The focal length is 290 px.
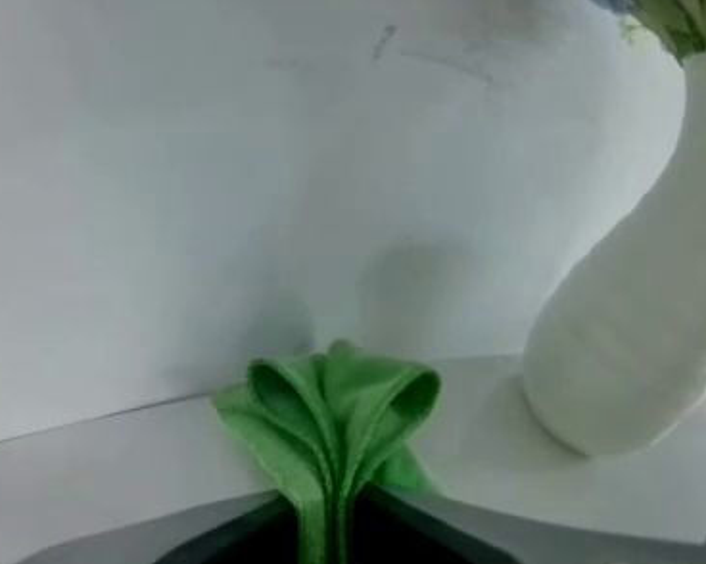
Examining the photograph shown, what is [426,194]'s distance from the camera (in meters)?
0.147

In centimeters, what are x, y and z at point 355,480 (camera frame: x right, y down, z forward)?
(0.2, 6.7, 8.3)

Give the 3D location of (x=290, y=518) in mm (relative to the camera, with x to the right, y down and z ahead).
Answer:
(-18, 70, 67)

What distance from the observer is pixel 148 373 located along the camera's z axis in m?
0.112

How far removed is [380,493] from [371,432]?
0.072ft

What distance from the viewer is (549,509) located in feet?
0.322

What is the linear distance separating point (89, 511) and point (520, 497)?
0.647ft

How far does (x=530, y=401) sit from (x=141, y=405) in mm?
215

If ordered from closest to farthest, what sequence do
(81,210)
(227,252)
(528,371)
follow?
1. (81,210)
2. (227,252)
3. (528,371)

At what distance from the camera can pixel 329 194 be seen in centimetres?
12.2

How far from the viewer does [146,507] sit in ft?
0.254

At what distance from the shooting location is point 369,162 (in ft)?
0.405

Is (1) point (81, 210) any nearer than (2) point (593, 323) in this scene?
Yes

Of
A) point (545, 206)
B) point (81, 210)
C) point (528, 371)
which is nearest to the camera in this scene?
point (81, 210)

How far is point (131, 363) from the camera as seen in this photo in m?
0.106

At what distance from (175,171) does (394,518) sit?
129 millimetres

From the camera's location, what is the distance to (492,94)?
136 mm

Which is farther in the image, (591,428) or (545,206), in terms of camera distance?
(545,206)

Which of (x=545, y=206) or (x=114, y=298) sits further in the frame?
(x=545, y=206)

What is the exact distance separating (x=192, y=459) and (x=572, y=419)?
18.7 cm

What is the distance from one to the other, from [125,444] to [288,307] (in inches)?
4.11

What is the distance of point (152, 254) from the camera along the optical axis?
0.311ft

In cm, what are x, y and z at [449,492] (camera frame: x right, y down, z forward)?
(4.6, 9.2, 10.5)
